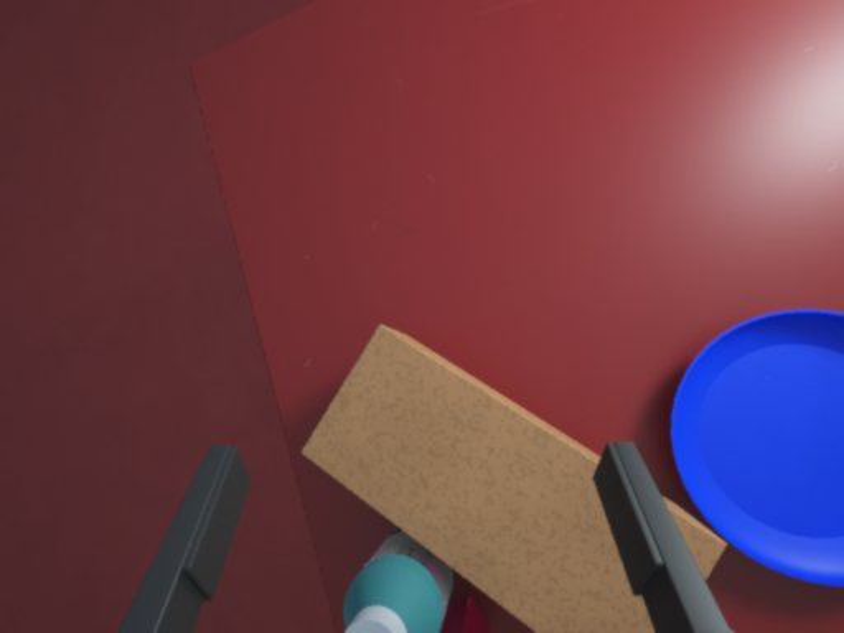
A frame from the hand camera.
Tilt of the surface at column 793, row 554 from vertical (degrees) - 60°
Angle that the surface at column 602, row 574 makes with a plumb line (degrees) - 90°
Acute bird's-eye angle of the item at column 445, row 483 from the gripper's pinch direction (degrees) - 33°
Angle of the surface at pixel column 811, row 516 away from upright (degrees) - 90°
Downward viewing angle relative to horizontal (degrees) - 76°
